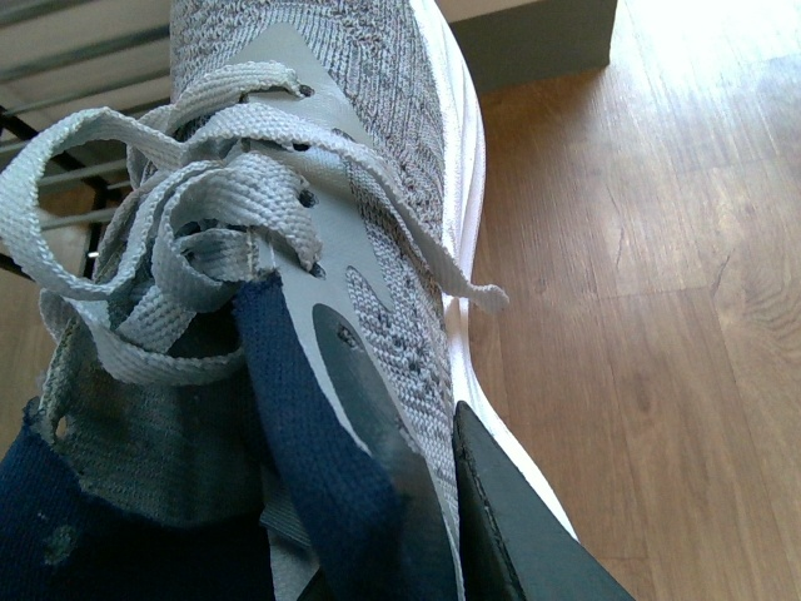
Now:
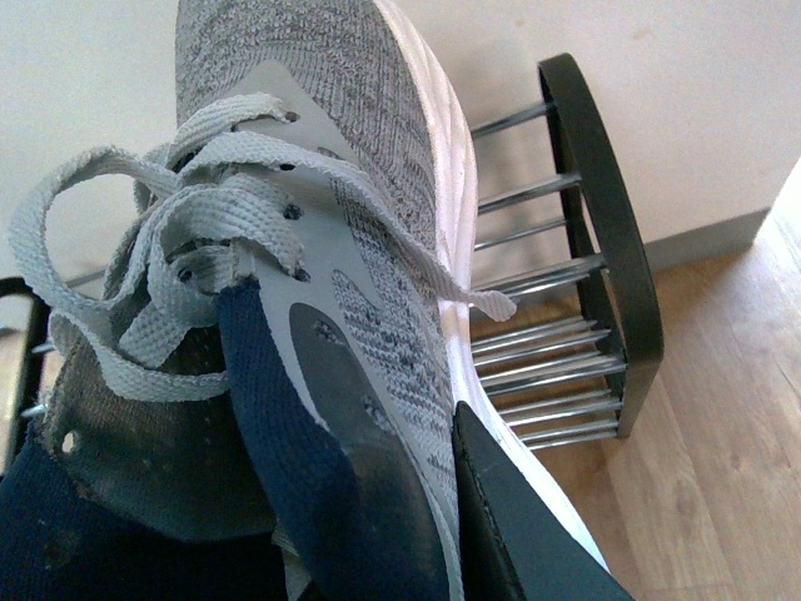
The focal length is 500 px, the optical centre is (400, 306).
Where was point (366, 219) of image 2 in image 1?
moved
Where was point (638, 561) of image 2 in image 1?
hidden
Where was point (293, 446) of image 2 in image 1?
on the gripper
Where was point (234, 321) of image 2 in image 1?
on the gripper
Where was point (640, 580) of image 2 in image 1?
hidden
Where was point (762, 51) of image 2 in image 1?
out of view
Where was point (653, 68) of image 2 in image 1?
out of view
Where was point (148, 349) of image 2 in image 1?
moved
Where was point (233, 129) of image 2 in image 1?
moved
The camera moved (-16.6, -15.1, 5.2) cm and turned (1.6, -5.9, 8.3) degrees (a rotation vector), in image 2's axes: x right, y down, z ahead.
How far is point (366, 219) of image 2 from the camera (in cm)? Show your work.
Match in image 1: it moved, so can't triangulate
Depth ≈ 8.8 cm
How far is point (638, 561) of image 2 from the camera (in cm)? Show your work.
Match in image 1: hidden, so can't triangulate
Depth ≈ 63.9 cm
